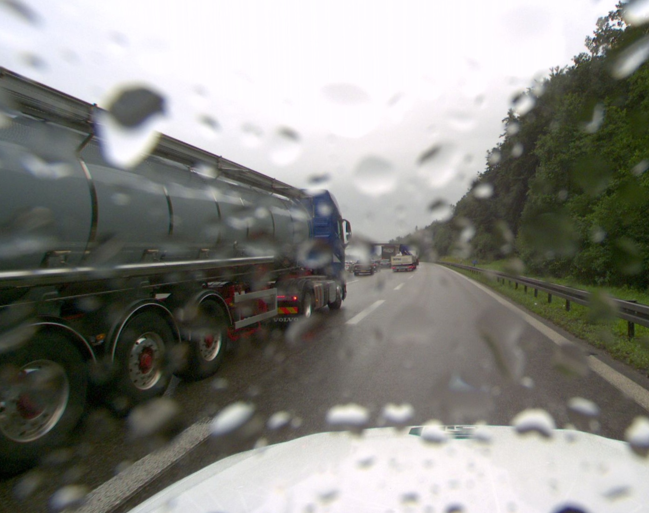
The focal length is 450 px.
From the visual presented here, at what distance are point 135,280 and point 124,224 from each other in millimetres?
613

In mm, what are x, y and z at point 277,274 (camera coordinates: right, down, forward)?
(-967, 420, 11287)

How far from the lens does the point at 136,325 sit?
5231 millimetres

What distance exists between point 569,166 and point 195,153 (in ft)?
98.8

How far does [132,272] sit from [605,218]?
2109 centimetres

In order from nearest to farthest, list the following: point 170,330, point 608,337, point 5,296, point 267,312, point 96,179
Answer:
point 5,296 < point 96,179 < point 170,330 < point 608,337 < point 267,312

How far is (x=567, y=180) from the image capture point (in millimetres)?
30446

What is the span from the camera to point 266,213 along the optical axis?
9508 mm

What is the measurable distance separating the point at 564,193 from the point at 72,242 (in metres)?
30.6

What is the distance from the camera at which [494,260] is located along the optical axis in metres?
69.3

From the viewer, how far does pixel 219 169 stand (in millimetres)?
7672

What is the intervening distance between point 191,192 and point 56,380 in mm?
3181

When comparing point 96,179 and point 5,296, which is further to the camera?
point 96,179

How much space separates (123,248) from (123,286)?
0.48 meters

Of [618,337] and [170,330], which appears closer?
[170,330]

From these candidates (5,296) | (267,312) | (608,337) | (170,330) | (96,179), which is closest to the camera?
(5,296)

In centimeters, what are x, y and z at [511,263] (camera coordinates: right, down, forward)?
(2834, 104, 6376)

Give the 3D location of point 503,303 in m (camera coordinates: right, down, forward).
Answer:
(5.81, 1.52, 13.67)

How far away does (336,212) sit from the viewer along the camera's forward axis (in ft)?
47.7

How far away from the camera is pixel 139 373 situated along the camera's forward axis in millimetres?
5368

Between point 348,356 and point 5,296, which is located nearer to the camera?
point 5,296

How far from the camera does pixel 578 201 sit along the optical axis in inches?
989

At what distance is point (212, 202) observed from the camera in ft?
24.2
